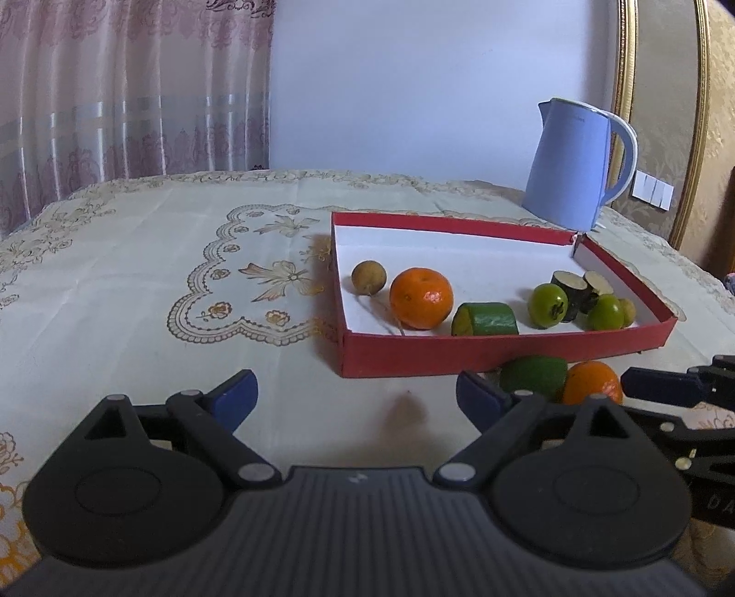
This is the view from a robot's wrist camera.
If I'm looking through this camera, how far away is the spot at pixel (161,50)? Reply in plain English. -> Close to 0.640m.
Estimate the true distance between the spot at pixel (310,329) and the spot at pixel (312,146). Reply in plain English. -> ~1.168m
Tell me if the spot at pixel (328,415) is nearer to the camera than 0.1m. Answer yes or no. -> No.
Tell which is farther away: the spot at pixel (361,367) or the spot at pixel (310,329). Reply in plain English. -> My answer is the spot at pixel (310,329).
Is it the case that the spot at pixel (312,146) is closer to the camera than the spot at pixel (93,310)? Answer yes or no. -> No.
